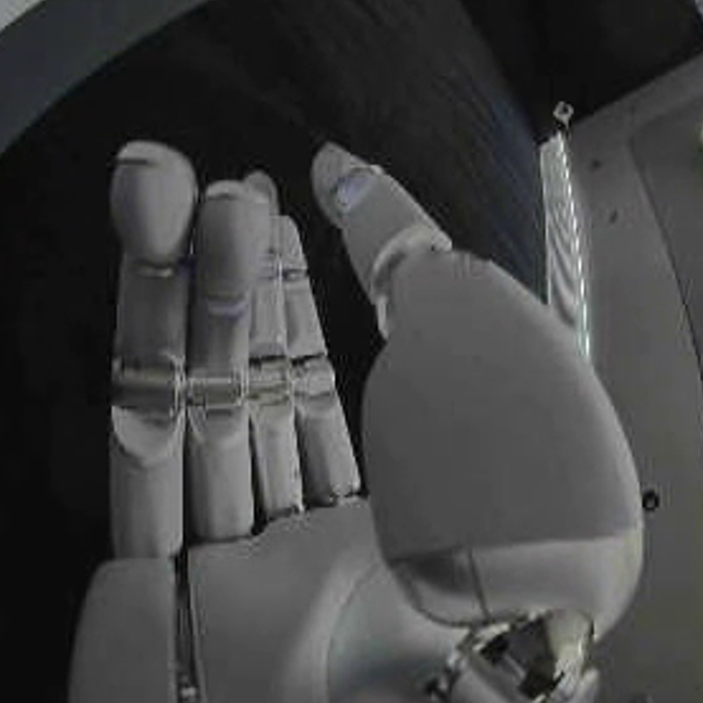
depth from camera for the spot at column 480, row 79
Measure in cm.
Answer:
183.1 cm.
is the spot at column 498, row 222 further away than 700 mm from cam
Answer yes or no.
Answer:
Yes.
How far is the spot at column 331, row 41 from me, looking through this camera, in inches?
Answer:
36.7 in.
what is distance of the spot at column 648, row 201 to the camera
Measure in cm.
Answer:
149.0 cm.
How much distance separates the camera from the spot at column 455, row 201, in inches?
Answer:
52.6 in.
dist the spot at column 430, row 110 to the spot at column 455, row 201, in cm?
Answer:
35.0 cm.
